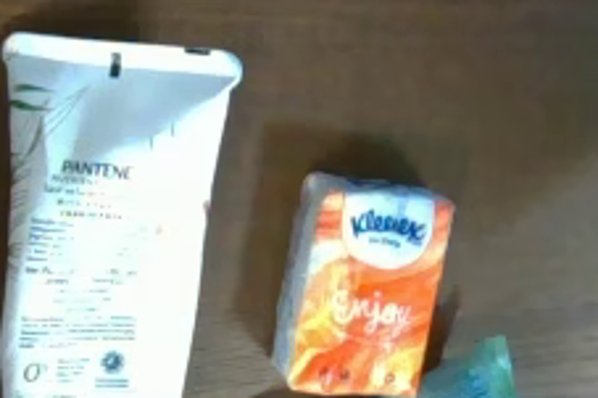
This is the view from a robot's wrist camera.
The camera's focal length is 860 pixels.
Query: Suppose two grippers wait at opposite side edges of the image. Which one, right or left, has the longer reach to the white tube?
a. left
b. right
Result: b
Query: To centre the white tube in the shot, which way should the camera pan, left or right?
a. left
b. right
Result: a
